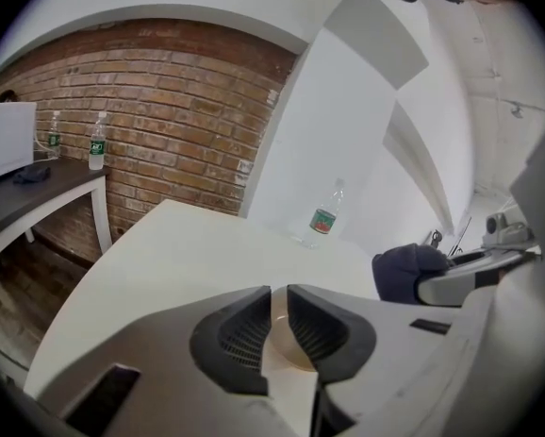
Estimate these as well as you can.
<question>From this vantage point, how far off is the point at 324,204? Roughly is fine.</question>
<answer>386 mm</answer>
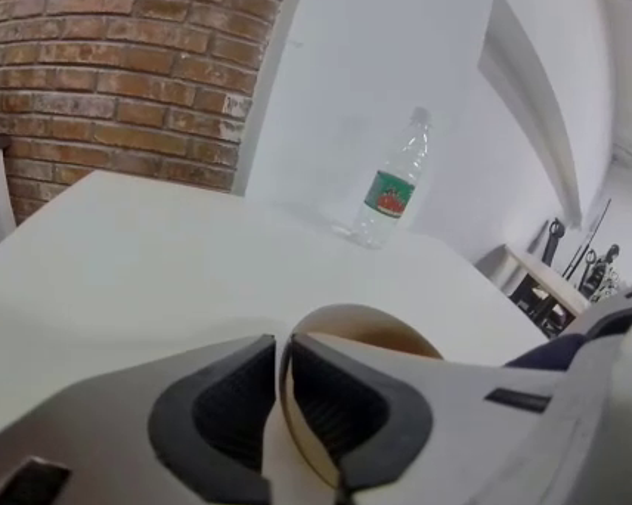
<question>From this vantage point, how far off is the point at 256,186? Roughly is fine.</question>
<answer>339 mm</answer>
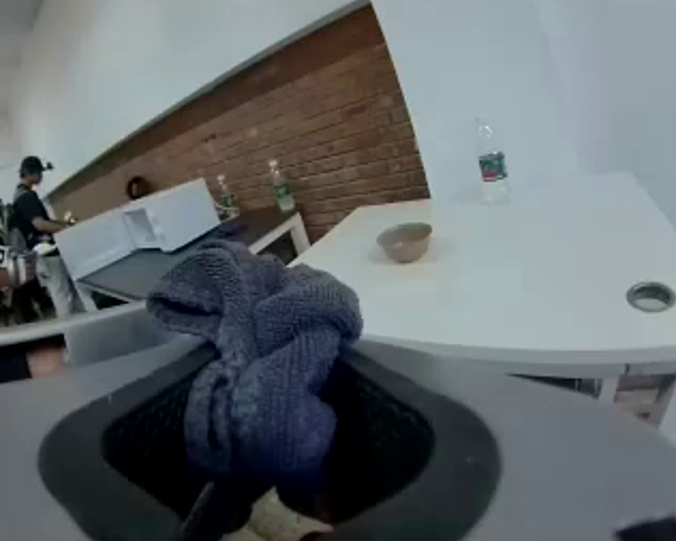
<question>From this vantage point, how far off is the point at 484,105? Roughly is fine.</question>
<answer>733 mm</answer>
